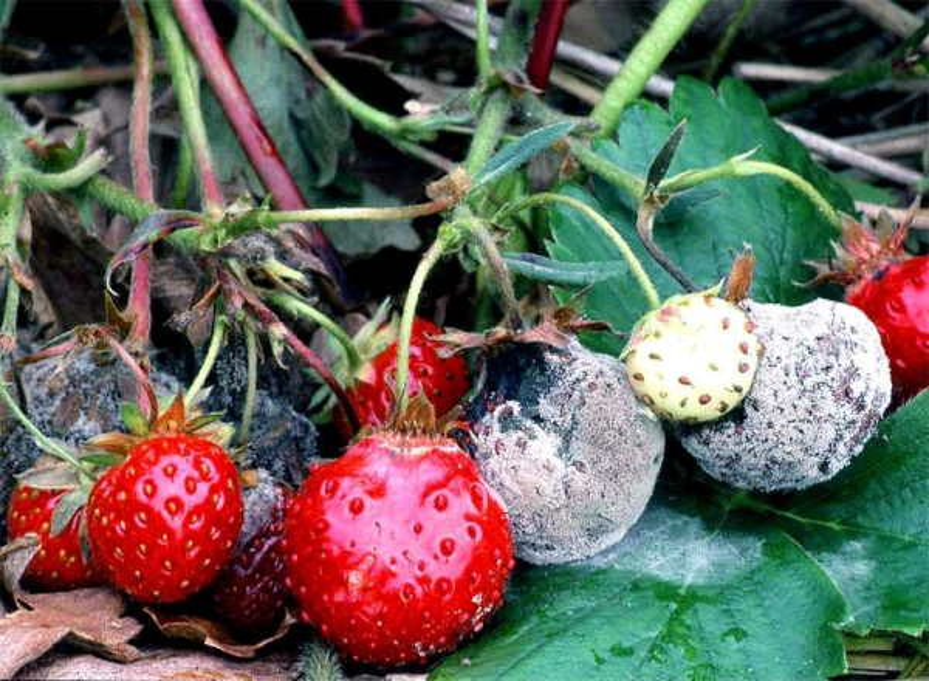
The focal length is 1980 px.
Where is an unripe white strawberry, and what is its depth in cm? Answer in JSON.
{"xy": [692, 358], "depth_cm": 26.9}
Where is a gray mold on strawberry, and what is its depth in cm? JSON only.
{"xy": [565, 449], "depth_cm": 27.9}
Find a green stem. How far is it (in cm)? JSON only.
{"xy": [336, 215], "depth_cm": 27.3}
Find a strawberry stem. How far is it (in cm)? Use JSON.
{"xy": [747, 172], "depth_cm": 29.0}
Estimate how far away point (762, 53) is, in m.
0.404
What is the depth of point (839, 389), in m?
0.278
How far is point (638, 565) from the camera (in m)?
0.295
